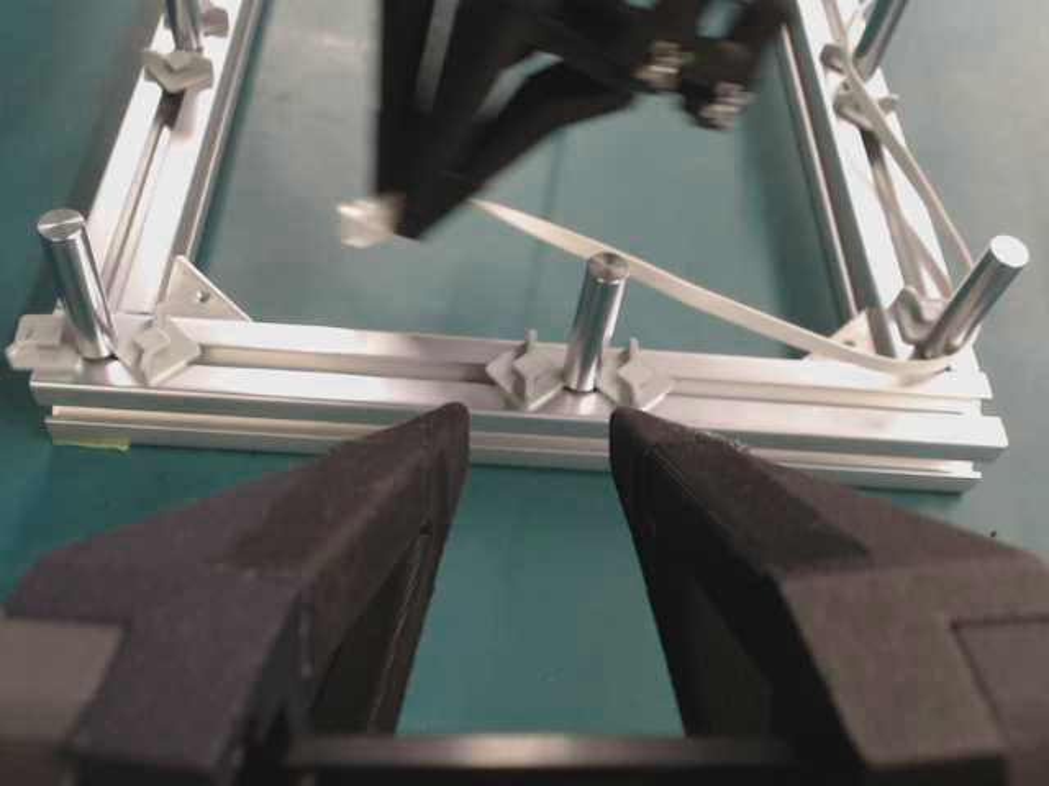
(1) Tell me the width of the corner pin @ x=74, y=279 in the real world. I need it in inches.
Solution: 0.5 inches
